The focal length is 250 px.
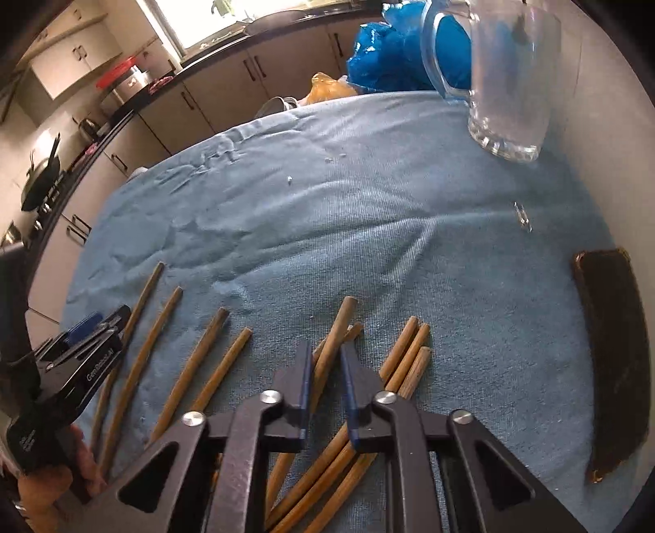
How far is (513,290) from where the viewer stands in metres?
0.118

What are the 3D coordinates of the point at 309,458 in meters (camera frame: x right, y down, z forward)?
(-0.007, 0.092, 0.110)

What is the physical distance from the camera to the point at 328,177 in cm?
18.9

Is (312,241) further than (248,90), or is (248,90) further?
(248,90)

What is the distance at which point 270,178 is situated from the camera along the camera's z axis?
0.678 feet

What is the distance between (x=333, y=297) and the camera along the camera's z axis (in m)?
0.145

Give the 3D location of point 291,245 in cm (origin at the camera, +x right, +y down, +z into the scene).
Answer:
(-2.1, -2.6, 16.9)

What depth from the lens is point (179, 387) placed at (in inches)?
5.50

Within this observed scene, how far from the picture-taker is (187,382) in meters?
0.142

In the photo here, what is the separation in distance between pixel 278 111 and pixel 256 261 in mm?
557

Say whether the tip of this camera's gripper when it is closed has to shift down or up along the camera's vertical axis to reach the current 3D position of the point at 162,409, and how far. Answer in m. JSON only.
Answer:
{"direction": "down", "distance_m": 0.056}

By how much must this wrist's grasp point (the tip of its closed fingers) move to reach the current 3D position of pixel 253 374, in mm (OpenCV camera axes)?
(-42, 17, 8)

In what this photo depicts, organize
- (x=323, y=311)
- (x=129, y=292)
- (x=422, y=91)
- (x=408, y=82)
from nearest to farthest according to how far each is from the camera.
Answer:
(x=323, y=311)
(x=129, y=292)
(x=422, y=91)
(x=408, y=82)

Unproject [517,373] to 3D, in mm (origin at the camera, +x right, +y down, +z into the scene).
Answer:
(105, 49, 99)

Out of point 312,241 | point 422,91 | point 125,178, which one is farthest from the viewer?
point 125,178

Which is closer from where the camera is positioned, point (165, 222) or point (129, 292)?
point (129, 292)

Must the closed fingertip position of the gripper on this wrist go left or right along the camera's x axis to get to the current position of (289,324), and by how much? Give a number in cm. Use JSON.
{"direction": "left", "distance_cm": 2.0}

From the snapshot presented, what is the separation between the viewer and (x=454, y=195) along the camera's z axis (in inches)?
6.06

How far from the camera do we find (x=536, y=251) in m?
0.121

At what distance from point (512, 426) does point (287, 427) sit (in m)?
0.117

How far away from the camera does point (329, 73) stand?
2.801 feet

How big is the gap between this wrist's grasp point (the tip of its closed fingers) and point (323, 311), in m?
0.024

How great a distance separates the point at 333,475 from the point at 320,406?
0.039 m

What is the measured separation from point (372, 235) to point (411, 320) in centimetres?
6.0

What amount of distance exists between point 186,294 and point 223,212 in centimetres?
7.8

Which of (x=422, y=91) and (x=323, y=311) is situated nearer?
(x=323, y=311)

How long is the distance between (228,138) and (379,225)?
9.68 inches
